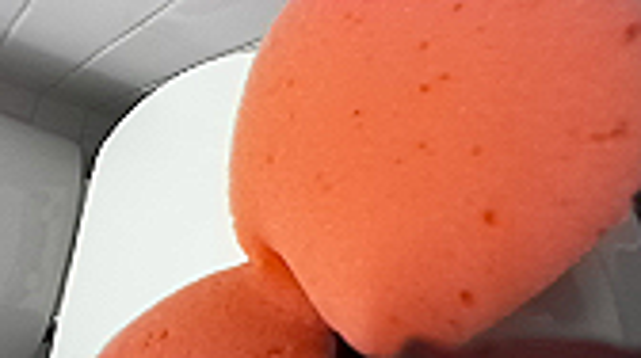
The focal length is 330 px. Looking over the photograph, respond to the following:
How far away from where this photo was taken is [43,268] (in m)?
0.455

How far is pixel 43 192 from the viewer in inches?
18.25

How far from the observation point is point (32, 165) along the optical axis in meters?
0.462

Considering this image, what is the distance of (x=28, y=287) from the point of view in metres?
0.445

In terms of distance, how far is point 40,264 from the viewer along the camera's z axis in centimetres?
45.3

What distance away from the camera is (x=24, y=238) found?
1.453 ft

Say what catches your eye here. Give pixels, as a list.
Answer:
- white lid (162, 218)
- sponge (440, 161)

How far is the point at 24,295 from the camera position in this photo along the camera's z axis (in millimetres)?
444

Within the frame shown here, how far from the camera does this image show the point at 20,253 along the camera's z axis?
43.9cm
